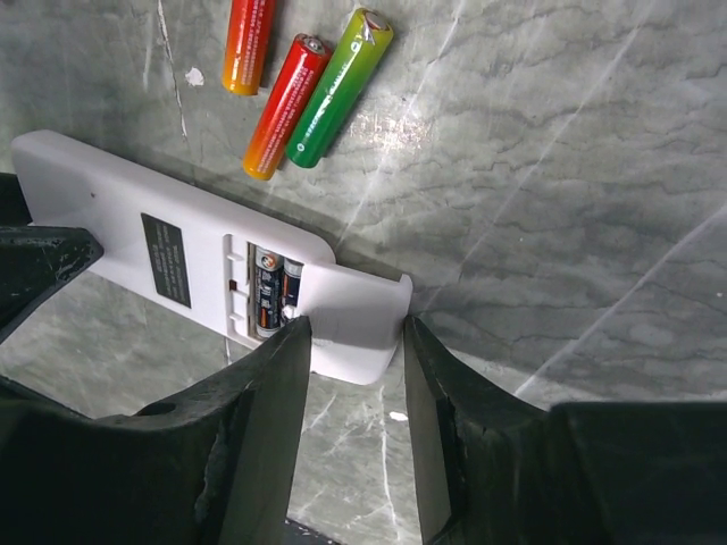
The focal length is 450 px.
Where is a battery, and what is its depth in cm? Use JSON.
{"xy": [309, 56], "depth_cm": 10.9}
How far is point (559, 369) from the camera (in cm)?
13.8
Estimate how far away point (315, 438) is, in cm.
21.6
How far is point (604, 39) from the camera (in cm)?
9.1
